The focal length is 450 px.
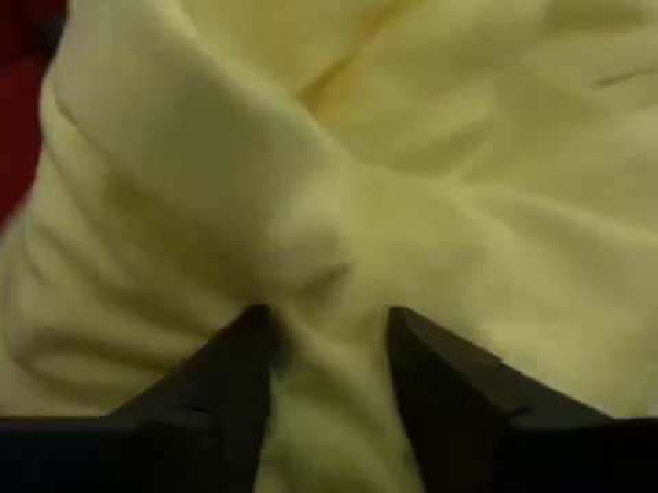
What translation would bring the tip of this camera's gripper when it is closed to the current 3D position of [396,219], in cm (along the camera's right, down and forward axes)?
(1.4, -2.7, 0.6)

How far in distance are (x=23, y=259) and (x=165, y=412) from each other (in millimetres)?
62

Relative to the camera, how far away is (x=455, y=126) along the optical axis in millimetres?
126

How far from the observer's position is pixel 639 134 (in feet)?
0.440

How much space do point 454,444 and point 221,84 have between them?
77 millimetres

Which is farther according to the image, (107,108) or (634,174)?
(634,174)

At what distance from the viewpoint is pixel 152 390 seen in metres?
0.063

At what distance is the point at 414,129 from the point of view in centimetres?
12.5

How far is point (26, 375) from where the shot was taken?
0.092 metres

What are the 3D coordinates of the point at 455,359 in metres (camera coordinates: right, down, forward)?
(0.022, 0.019, 0.077)

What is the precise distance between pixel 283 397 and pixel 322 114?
76mm

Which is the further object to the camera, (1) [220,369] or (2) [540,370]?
(2) [540,370]

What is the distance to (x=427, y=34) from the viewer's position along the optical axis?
12.2 cm

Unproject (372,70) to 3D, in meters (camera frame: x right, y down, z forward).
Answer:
(0.012, -0.048, 0.123)

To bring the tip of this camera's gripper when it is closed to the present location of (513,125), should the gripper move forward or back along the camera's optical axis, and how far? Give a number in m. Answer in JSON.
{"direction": "forward", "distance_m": 0.029}

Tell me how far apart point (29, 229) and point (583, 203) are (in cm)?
14.3

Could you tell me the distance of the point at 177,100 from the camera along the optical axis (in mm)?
86

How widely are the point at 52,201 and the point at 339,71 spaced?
0.268ft

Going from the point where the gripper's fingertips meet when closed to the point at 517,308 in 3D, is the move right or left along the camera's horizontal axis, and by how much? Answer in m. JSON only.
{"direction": "right", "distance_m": 0.043}

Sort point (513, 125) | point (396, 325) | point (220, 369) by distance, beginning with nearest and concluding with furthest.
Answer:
point (220, 369) < point (396, 325) < point (513, 125)

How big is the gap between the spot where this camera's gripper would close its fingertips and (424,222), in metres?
0.034

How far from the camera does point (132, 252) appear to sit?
0.301ft

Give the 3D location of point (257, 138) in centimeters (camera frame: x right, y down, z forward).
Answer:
(-1.5, -2.2, 8.9)

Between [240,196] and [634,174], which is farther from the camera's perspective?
[634,174]

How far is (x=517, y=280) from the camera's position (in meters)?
0.114

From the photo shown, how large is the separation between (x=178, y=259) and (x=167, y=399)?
1.60 inches

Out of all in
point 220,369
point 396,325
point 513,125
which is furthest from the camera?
point 513,125
